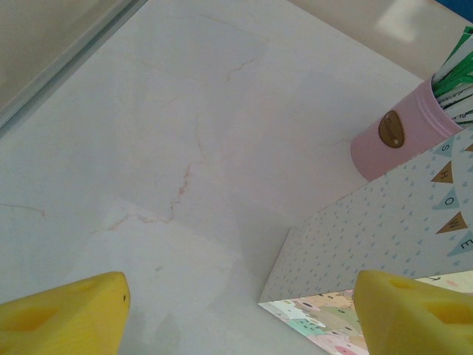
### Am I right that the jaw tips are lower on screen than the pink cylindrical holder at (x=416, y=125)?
Yes.

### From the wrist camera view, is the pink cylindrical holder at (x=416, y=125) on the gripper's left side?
No.

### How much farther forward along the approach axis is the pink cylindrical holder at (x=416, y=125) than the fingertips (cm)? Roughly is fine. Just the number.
30

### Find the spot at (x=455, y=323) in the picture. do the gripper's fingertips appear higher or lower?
Higher.

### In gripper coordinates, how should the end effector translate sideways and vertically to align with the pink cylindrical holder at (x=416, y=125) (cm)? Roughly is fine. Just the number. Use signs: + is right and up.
[23, -3]

